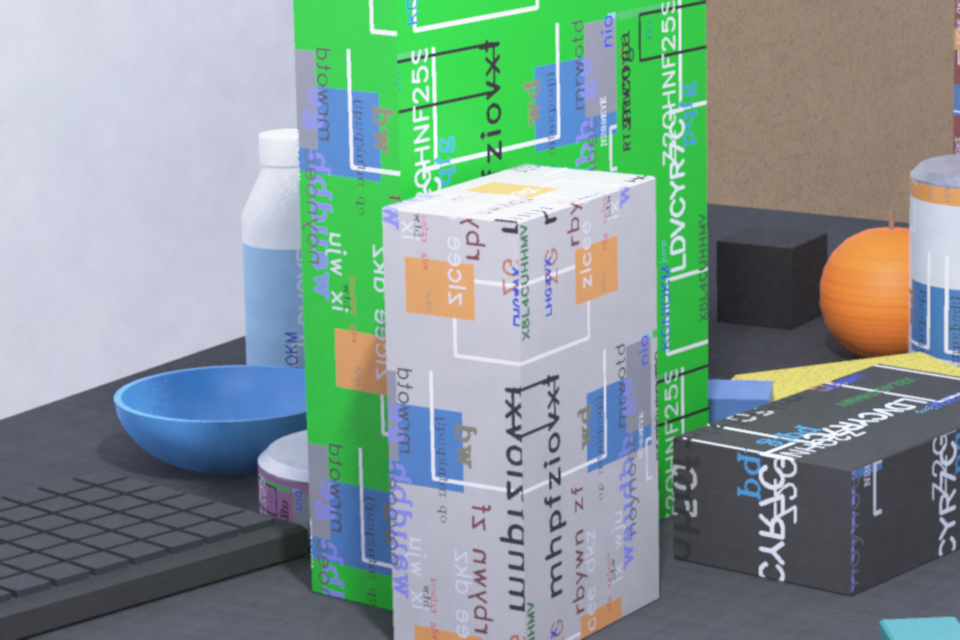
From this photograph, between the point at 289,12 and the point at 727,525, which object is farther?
the point at 289,12

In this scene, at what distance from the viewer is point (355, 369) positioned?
4.238 ft

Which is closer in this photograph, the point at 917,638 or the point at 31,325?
the point at 917,638

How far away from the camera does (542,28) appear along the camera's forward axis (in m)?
1.312

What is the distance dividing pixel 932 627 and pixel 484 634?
6.43 inches

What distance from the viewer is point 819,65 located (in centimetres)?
349.0

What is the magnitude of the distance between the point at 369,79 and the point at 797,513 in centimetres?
24.1

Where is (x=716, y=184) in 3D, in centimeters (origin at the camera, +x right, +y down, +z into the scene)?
(23.3, -13.4, 332.8)

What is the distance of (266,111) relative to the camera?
1940 mm

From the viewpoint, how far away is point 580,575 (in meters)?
1.259

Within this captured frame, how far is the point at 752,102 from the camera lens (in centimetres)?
337.3

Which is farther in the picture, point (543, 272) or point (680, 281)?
point (680, 281)

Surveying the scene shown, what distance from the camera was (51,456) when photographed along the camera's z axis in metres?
1.537

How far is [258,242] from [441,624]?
1.316ft

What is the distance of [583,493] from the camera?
1.255 m

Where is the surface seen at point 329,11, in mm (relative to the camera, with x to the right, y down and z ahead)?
(-56, -116, 1266)

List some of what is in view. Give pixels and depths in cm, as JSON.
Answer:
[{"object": "box", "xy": [522, 405], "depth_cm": 121.2}]

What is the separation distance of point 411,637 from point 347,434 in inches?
3.50
